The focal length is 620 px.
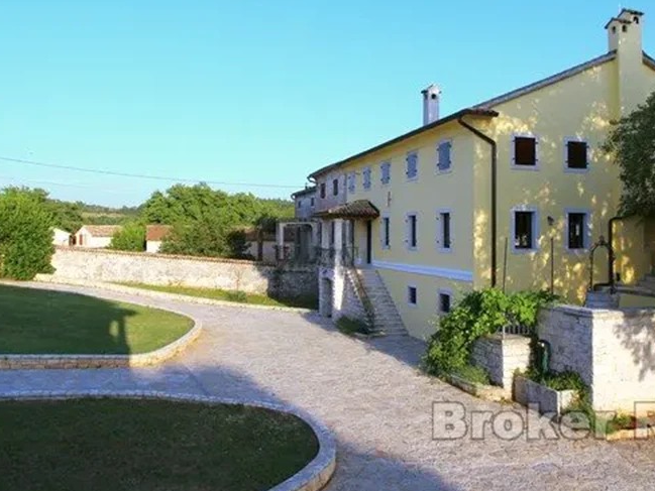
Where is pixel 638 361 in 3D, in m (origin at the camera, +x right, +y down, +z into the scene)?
(5.93, 2.20, 11.67)

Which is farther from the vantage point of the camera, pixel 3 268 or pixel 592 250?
pixel 3 268

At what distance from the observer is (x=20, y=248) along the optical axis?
112 ft

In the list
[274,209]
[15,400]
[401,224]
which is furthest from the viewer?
[274,209]

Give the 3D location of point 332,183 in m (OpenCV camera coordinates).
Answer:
(0.29, -3.22, 31.86)

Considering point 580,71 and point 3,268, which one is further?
point 3,268

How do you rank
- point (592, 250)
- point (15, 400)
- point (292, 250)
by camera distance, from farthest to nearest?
point (292, 250) > point (592, 250) > point (15, 400)

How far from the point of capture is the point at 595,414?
11.1m

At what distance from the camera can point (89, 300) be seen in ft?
88.5

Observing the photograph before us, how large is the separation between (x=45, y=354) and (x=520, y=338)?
11.0m

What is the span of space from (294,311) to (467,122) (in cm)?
1355

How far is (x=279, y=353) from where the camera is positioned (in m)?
18.2

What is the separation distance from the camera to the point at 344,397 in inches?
517

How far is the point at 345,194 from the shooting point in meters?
29.4

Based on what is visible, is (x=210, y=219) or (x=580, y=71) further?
(x=210, y=219)

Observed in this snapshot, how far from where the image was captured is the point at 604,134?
61.5ft

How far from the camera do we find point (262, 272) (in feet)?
112

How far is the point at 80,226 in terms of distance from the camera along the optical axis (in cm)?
7450

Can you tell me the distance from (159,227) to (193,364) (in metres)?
46.5

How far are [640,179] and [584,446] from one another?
5590mm

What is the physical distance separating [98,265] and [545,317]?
29.5 metres

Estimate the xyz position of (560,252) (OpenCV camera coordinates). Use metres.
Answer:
(7.01, 0.19, 18.30)

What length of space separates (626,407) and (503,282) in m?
6.40
